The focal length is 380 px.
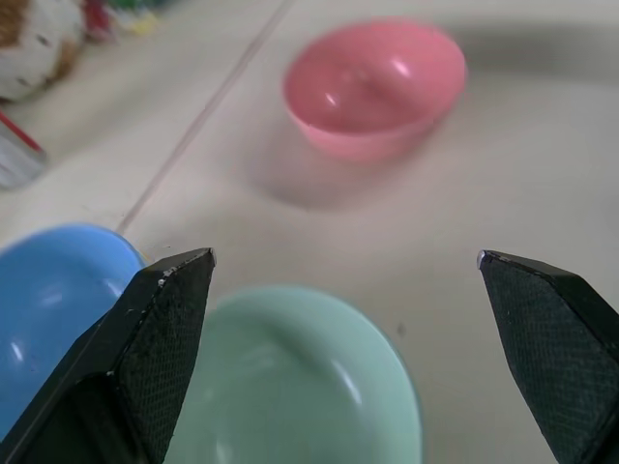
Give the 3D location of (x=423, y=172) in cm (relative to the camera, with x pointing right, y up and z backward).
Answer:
(7.9, 4.2, -26.5)

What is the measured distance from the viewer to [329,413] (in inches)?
6.86

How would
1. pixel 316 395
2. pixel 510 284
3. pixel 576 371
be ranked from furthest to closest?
pixel 316 395
pixel 510 284
pixel 576 371

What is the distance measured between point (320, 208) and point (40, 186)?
0.803 feet

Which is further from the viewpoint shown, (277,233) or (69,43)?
(69,43)

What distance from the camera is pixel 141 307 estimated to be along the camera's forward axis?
6.6 centimetres

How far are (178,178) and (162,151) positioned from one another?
0.037 metres

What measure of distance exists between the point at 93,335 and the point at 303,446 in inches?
5.42

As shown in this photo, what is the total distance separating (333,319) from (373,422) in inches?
1.90

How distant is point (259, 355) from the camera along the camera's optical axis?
185 millimetres

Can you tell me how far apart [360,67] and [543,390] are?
0.943 ft

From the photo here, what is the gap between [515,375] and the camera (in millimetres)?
83

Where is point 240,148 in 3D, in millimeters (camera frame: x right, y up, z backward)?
(-56, 69, -308)

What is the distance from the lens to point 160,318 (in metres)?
0.069

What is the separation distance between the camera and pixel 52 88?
1.283ft

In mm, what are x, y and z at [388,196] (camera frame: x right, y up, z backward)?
(53, 25, -258)

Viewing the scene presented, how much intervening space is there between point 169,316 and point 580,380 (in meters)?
0.074

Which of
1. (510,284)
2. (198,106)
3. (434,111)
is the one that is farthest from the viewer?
(198,106)

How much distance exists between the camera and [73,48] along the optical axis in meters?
0.405

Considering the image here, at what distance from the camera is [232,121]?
327 mm

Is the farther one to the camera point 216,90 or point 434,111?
point 216,90

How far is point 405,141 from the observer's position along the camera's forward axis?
0.850ft

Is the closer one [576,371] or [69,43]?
[576,371]
